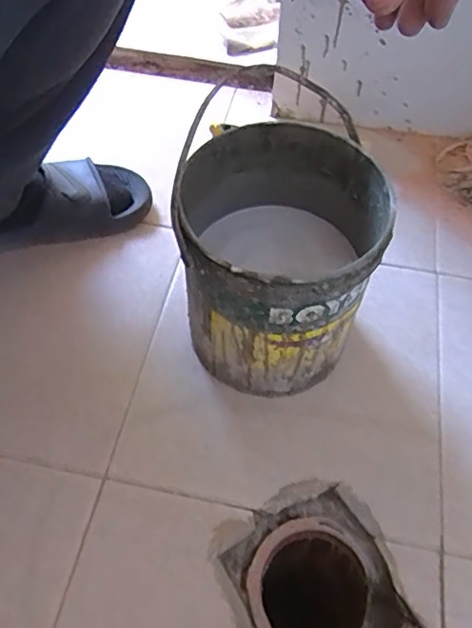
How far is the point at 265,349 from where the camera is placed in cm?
46.4

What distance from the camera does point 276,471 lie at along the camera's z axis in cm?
51.5

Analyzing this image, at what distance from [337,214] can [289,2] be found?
336mm

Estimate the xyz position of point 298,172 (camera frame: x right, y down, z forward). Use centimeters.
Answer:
(6.0, -13.7, 51.6)

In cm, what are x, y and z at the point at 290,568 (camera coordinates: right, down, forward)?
(6.6, 30.2, 68.6)

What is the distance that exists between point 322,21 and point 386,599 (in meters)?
0.652

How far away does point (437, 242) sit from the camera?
676mm

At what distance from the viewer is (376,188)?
44.9 cm

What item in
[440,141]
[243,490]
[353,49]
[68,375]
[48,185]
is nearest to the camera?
[243,490]

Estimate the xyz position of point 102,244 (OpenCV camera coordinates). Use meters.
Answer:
(-0.161, -0.086, 0.656)

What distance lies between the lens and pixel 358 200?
1.598ft

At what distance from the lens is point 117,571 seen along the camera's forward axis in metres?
0.468

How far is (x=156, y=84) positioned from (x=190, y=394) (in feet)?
1.833

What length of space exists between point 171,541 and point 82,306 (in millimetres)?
265

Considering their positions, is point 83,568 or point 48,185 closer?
point 83,568

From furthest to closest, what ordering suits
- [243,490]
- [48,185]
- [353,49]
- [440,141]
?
[440,141] > [353,49] > [48,185] > [243,490]

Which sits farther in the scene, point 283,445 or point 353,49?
point 353,49

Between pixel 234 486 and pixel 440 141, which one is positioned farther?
pixel 440 141

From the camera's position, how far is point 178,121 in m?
0.876

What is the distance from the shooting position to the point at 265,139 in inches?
19.16

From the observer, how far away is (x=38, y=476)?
50.5 centimetres

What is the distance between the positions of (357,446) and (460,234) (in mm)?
322

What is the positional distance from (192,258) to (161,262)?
0.241m
